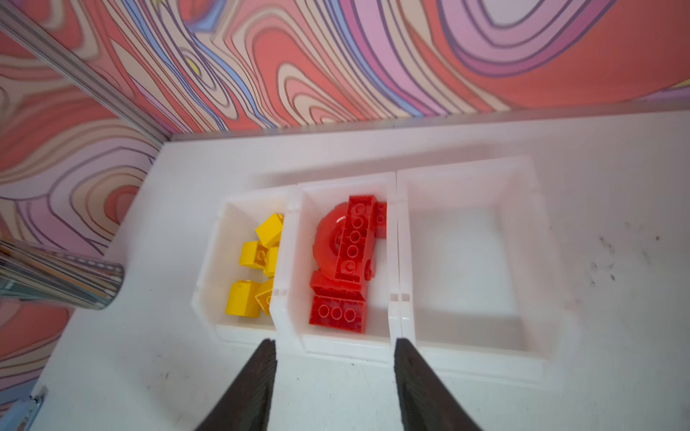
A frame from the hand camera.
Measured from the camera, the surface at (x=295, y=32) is 34.2 centimeters away.
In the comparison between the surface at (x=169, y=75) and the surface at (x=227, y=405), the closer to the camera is the surface at (x=227, y=405).
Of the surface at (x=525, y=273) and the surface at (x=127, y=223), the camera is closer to the surface at (x=525, y=273).
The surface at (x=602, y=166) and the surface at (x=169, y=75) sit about 68.1 centimeters from each other.
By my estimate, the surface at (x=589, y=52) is 27.3 centimeters from the camera.
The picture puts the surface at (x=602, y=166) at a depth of 26.9 centimeters.
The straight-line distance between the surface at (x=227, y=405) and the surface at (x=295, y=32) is 40.2 centimeters.
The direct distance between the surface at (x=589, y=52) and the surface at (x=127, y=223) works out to 81.6 centimeters.
